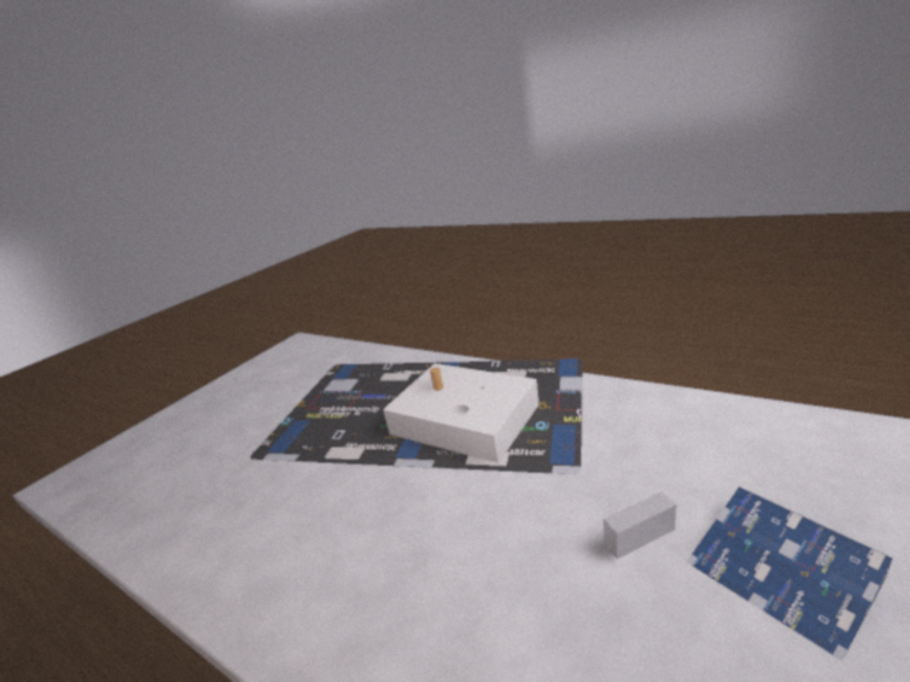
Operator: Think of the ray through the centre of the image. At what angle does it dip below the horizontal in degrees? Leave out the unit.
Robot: 25
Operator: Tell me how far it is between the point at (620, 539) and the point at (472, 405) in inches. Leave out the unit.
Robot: 11.8
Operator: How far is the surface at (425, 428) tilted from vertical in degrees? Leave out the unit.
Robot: 0
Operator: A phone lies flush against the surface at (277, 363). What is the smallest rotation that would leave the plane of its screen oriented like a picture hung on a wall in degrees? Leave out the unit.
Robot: 90
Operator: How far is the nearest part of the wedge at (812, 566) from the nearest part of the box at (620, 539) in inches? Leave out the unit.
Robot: 1.1
